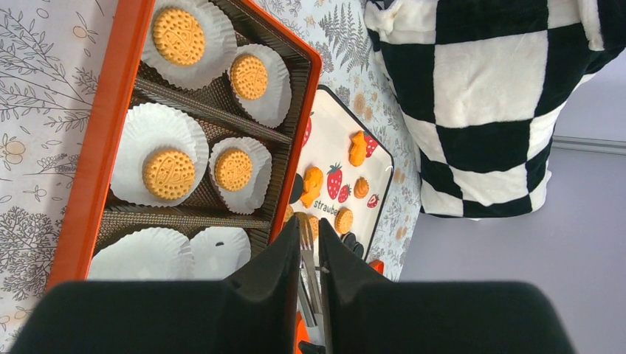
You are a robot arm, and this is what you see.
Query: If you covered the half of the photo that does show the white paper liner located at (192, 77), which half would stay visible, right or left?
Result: Right
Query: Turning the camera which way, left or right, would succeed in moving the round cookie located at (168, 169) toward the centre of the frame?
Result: Left
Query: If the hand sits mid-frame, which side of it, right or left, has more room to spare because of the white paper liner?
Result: Right
